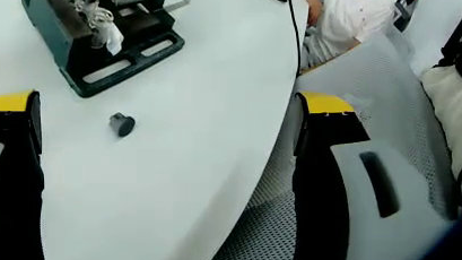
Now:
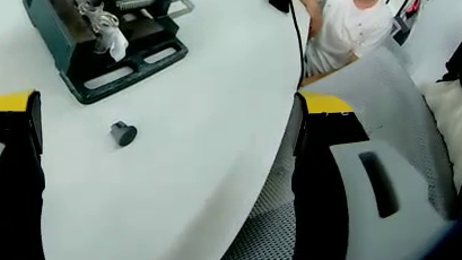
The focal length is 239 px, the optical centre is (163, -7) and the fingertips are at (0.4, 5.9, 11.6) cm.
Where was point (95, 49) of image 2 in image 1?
[92, 44]
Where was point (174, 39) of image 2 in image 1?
[170, 31]
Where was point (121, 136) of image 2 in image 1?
[119, 127]
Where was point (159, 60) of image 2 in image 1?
[156, 52]
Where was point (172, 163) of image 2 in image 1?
[170, 153]
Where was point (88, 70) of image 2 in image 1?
[87, 65]
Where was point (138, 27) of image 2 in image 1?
[134, 21]
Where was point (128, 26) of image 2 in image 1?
[124, 21]
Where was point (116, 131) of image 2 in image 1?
[115, 123]
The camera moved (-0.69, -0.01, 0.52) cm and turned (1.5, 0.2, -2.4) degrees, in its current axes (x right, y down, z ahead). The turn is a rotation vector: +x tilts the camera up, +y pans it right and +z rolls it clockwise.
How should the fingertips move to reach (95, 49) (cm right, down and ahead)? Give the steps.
Match in image 1: (92, 44)
Lens distortion: small
Without the rotation = (92, 44) rotated by (-1.5, -0.2, 2.4) degrees = (88, 48)
Parallax in x = 88 − 95 = -7 px, too small to triangulate
Depth ≈ 18.4 cm
Right of the camera ≈ -5.5 cm
Down from the camera ≈ 4.5 cm
Offset = (right, down, depth) − fingertips = (-5.5, 4.5, 18.4) − (0.4, 5.9, 11.6) = (-5.9, -1.4, 6.8) cm
Would the fingertips close on that exact spot? no
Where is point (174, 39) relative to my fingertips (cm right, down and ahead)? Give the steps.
Match in image 1: (170, 31)
Lens distortion: small
Without the rotation = (170, 31) rotated by (-1.5, -0.2, 2.4) degrees = (167, 38)
Parallax in x = 167 − 174 = -7 px, too small to triangulate
Depth ≈ 28.6 cm
Right of the camera = (x − centre x) × depth / focal length = (174 − 163) × 28.6 / 239 = 1.3 cm
Down from the camera = (y − centre y) × depth / focal length = (39 − (-7)) × 28.6 / 239 = 5.5 cm
Offset = (right, down, depth) − fingertips = (1.3, 5.5, 28.6) − (0.4, 5.9, 11.6) = (0.9, -0.4, 17.0) cm
Would the fingertips close on that exact spot? no
